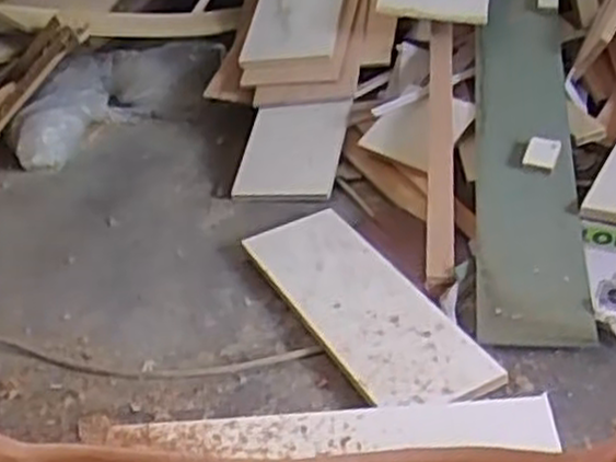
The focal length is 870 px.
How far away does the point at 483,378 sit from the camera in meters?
1.083

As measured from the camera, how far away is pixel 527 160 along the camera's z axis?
4.477 ft

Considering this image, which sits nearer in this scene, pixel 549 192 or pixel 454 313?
pixel 454 313

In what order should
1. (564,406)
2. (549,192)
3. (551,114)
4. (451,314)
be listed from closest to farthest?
(564,406), (451,314), (549,192), (551,114)

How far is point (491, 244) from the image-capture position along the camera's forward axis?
1256 millimetres

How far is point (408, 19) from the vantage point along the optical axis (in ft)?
5.338

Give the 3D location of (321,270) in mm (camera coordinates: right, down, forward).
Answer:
(19, 59, 1284)

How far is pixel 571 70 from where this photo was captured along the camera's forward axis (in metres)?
1.522

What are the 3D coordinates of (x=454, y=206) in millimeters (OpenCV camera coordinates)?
(229, -38, 1355)

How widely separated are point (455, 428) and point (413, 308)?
0.461 meters

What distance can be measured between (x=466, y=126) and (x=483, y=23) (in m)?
0.227

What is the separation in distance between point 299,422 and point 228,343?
1.632 ft

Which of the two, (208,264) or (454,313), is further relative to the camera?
(208,264)

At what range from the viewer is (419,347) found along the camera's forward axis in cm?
113.2

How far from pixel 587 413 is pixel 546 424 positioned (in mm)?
355

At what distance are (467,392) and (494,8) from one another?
0.778m

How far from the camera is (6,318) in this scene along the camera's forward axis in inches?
53.31

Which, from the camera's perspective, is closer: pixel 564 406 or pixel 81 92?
pixel 564 406

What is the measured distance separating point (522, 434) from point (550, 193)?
66.5 centimetres

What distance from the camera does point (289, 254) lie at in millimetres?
1344

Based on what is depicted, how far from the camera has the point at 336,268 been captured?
4.202ft

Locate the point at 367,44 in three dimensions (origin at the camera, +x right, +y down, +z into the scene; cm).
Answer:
(10.9, -34.5, 161.1)

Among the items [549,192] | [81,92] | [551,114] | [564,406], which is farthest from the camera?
[81,92]
